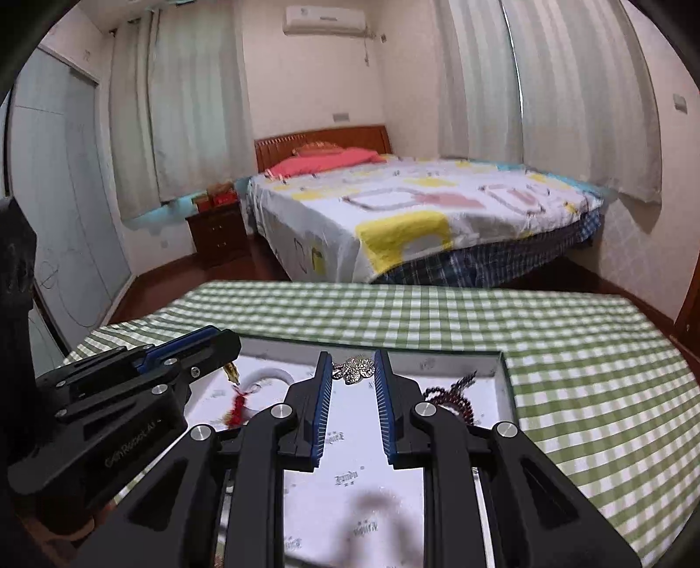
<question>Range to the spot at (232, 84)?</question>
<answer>Around 1.612m.</answer>
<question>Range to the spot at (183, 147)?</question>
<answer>Around 1.672m.</answer>
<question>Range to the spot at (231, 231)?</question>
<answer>Around 1.966m.</answer>
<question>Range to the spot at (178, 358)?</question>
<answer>Around 0.111m.</answer>
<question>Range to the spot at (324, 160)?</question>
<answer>Around 1.914m.</answer>
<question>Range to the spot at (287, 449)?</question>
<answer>Around 0.067m.</answer>
